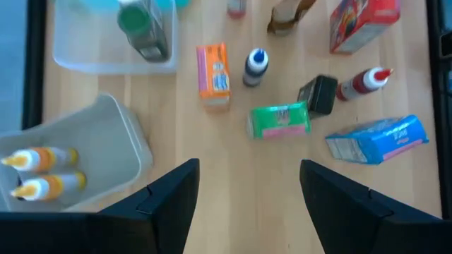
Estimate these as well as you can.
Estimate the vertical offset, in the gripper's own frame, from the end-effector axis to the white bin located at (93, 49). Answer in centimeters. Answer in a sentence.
In the tool frame, the vertical correction needed to align with the white bin located at (93, 49) is 5.1 centimetres up.
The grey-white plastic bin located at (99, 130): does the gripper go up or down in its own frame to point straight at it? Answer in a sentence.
In the gripper's own frame, the vertical direction toward the grey-white plastic bin located at (99, 130) is down.
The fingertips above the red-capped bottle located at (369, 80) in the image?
No.
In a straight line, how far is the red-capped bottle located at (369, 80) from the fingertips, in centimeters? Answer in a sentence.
The separation between the fingertips and the red-capped bottle located at (369, 80) measures 29.8 centimetres.
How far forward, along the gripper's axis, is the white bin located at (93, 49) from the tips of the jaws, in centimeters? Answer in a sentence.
The gripper's remaining advance to be level with the white bin located at (93, 49) is 34.4 centimetres.
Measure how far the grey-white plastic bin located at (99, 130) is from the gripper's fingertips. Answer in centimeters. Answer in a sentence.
The gap from the gripper tips to the grey-white plastic bin located at (99, 130) is around 37.8 centimetres.
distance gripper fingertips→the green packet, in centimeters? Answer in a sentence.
From the end effector fingertips to the green packet it is 18.5 centimetres.
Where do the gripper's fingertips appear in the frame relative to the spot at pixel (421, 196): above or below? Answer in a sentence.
The gripper's fingertips appear above the spot at pixel (421, 196) in the frame.
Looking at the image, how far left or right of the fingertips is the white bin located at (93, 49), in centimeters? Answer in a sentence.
Compared with the fingertips, the white bin located at (93, 49) sits off to the side by 25.9 centimetres left.
